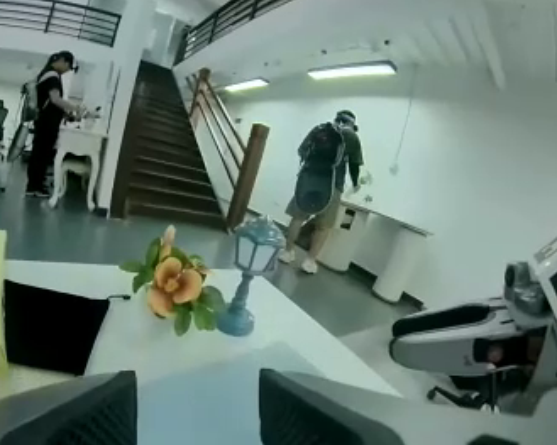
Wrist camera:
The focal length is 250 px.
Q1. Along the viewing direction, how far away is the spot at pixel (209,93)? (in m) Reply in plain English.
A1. 3.92 meters, roughly.

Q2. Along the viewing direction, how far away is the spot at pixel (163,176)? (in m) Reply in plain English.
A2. 2.80 meters, roughly.

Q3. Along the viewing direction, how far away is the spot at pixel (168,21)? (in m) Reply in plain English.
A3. 5.22 meters, roughly.

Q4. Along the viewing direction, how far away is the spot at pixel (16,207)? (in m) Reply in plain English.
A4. 1.45 meters, roughly.

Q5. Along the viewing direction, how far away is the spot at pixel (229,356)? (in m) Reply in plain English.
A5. 0.33 meters, roughly.

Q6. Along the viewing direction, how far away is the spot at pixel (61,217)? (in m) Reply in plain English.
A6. 1.63 meters, roughly.

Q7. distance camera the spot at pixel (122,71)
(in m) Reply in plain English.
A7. The camera is 1.78 meters from the spot at pixel (122,71).

